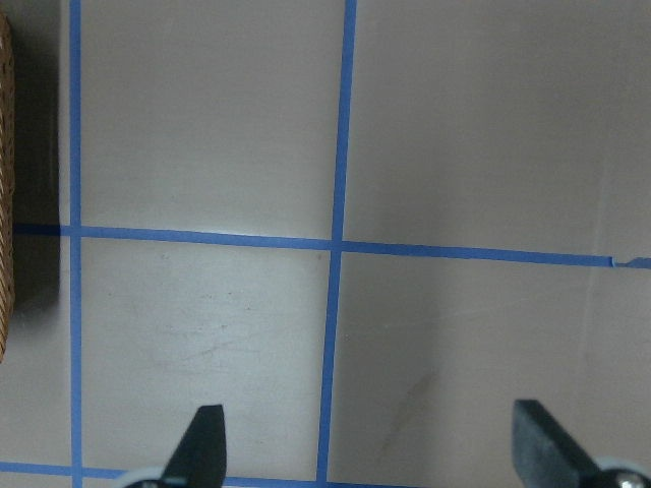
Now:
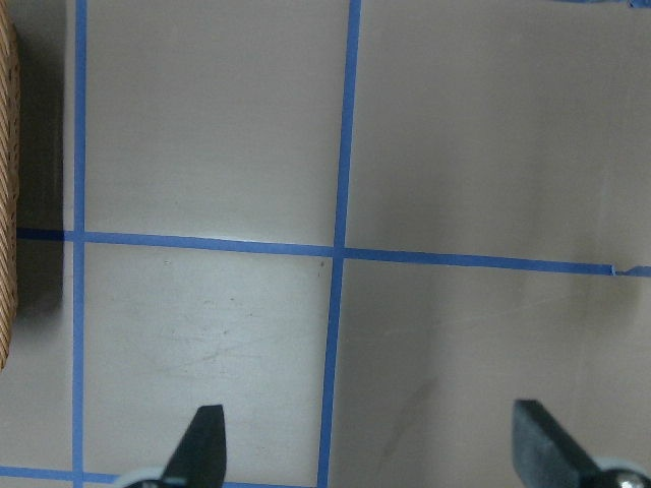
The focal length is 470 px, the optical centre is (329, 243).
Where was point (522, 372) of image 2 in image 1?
[521, 365]
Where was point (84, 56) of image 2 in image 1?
[79, 49]
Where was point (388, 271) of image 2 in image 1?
[386, 265]
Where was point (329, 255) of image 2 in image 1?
[326, 248]
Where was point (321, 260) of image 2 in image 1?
[319, 254]
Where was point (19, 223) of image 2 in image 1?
[16, 217]
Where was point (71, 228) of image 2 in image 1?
[67, 222]
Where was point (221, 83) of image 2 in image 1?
[217, 76]
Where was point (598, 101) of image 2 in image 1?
[598, 91]
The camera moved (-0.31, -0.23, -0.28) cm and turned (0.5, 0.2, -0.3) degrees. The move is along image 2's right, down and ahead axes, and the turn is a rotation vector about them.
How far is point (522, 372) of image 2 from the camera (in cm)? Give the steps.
Same point in image 1: (521, 365)
Lens distortion: small
Corrected for the turn = (521, 365) rotated by (-0.5, -0.2, 0.3) degrees = (519, 370)
Shift in x = 519 − 522 = -3 px, too small to triangulate
Estimated depth ≈ 44.7 cm
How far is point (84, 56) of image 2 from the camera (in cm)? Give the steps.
Same point in image 1: (79, 49)
Lens distortion: small
Corrected for the turn = (79, 49) rotated by (-0.5, -0.2, 0.3) degrees = (79, 52)
Shift in x = 79 − 84 = -5 px, too small to triangulate
Estimated depth ≈ 41.3 cm
